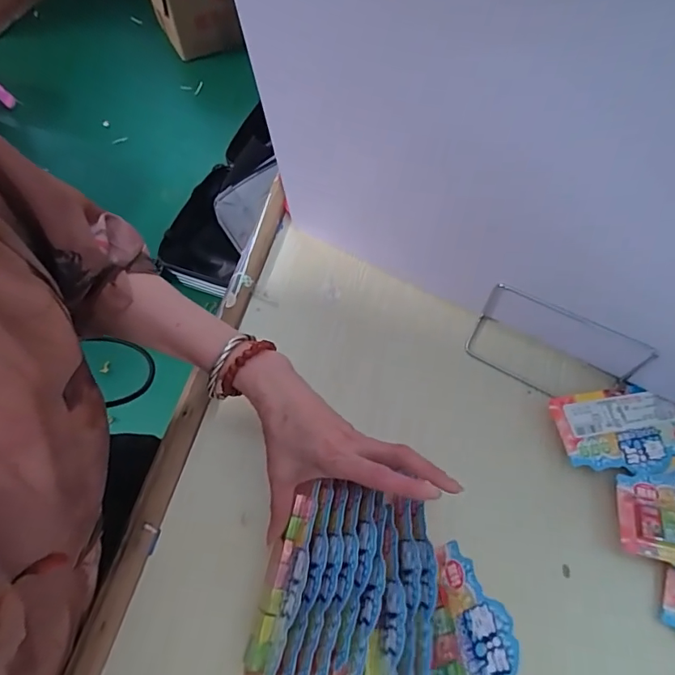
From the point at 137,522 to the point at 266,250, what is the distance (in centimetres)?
30.4

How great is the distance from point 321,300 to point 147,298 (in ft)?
0.627

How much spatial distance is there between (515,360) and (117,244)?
38.4 centimetres

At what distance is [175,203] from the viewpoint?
192.0 cm

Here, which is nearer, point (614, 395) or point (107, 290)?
point (107, 290)

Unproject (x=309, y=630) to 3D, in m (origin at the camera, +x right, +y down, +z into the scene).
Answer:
(-0.019, 0.205, 0.337)

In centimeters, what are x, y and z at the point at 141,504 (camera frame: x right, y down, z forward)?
(-16.9, 14.3, 41.3)

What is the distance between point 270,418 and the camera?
37.2 centimetres

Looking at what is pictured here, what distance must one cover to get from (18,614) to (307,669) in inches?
7.56

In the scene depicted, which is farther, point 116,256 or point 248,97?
point 248,97

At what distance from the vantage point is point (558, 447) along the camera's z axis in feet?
1.445

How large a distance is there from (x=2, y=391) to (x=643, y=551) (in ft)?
1.498

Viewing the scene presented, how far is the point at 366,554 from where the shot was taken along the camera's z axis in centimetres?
34.5

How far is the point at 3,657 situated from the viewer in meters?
0.215

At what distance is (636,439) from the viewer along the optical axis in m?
0.422

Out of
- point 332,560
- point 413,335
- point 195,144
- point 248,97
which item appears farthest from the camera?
point 195,144

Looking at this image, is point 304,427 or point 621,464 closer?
point 304,427

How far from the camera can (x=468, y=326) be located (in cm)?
48.3

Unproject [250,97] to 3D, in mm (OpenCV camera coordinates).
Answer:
(-298, -824, 1559)

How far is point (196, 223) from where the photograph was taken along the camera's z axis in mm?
1275

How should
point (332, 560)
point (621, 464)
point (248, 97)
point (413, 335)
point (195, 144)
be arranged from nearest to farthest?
1. point (332, 560)
2. point (621, 464)
3. point (413, 335)
4. point (248, 97)
5. point (195, 144)

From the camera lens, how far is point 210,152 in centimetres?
177.1

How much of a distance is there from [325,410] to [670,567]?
0.306 m
